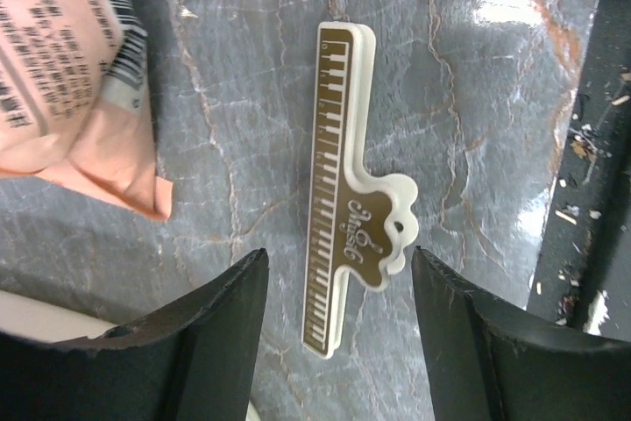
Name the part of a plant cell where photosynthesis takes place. The chloroplast
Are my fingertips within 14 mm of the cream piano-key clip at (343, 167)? nope
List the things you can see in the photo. I can see a flat piano-key-patterned item with a wavy-edged tab, an orange-pink package, part of a pale object at the lower left, a grey marbled surface and two gripper fingers.
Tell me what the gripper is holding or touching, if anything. The gripper isn't holding anything; its fingers are open with a gap between them.
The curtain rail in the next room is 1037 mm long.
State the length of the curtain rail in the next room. The curtain rail in the next room is 1037 mm long.
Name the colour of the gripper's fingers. The gripper's fingers are black.
